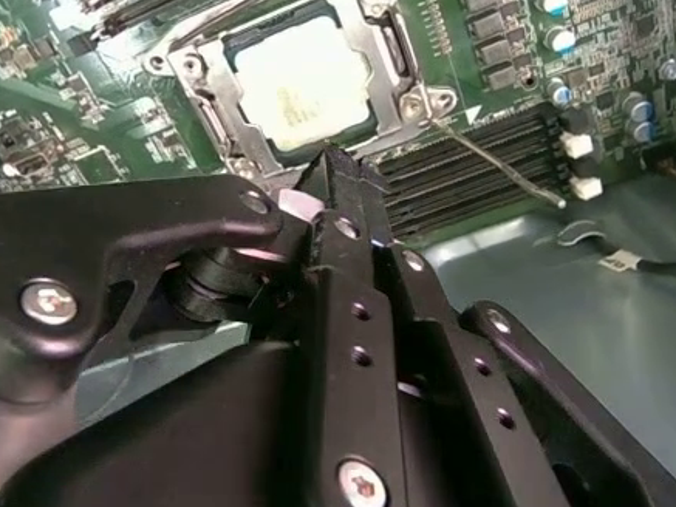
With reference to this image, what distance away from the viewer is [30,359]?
0.063m

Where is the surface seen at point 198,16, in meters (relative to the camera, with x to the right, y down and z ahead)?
(-0.049, -0.084, 0.209)

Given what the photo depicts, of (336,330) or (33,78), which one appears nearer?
(336,330)

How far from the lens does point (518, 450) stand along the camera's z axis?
8.1 cm

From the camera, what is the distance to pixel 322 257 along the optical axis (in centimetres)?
10.9

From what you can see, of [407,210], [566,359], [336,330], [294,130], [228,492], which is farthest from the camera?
[407,210]

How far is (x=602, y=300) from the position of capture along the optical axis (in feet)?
0.730

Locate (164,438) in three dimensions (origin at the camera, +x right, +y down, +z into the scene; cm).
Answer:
(-1.8, 1.9, 6.5)

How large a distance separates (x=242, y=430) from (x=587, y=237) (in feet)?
0.687

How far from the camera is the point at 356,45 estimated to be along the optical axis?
0.213 metres

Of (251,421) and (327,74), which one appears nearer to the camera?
(251,421)

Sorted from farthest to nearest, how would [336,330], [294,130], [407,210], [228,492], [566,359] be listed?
[407,210]
[294,130]
[566,359]
[336,330]
[228,492]

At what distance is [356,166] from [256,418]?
99 mm

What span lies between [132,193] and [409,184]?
6.73 inches

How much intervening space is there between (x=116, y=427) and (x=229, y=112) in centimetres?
17.8

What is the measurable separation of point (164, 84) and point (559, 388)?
7.02 inches

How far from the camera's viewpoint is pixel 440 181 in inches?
9.93

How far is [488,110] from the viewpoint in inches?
9.39

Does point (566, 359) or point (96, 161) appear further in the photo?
point (96, 161)

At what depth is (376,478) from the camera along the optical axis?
6.6 centimetres

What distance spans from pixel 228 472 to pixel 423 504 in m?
0.025

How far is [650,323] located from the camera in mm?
208

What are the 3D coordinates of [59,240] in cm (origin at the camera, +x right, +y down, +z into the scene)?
(-3.6, -0.2, 7.6)
